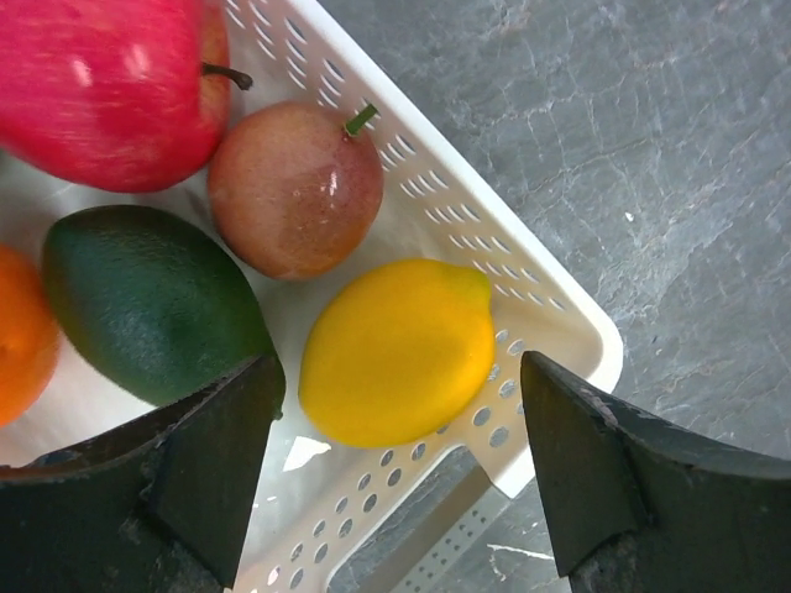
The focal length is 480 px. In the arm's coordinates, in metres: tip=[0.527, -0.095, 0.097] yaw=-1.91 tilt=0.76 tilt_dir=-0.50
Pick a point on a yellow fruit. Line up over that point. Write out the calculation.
Yellow fruit: pixel (399, 351)
Going straight down, the gripper lands at: (388, 345)
Error right in the picture ~ 0.004 m
Error up in the picture ~ -0.002 m
Picture right, in the arm's axes = (cos(yaw), sin(yaw)) = (cos(-1.91), sin(-1.91)) = (-0.333, -0.943)
Picture up, in the arm's axes = (-sin(yaw), cos(yaw)) = (0.943, -0.333)
Move = error right * picture right + error up * picture up = 0.004 * (-0.333, -0.943) + (-0.002) * (0.943, -0.333) = (-0.003, -0.003) m
New position = tip + move = (0.527, -0.095) + (-0.003, -0.003) = (0.524, -0.098) m
Distance to move = sqrt((-0.003)**2 + (-0.003)**2) = 0.004 m
Lined up before the move (within 0.02 m)? 0.004 < 0.02, so yes
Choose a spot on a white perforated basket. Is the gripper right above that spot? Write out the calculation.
White perforated basket: pixel (317, 509)
Going straight down, the gripper lands at: (388, 345)
Error right in the picture ~ -0.028 m
Error up in the picture ~ -0.093 m
Picture right, in the arm's axes = (cos(yaw), sin(yaw)) = (cos(-1.91), sin(-1.91)) = (-0.333, -0.943)
Picture up, in the arm's axes = (-sin(yaw), cos(yaw)) = (0.943, -0.333)
Move = error right * picture right + error up * picture up = -0.028 * (-0.333, -0.943) + (-0.093) * (0.943, -0.333) = (-0.078, 0.057) m
New position = tip + move = (0.527, -0.095) + (-0.078, 0.057) = (0.449, -0.038) m
Distance to move = sqrt((-0.078)**2 + 0.057**2) = 0.097 m
Lined up (within 0.02 m)? 0.097 >= 0.02, so no
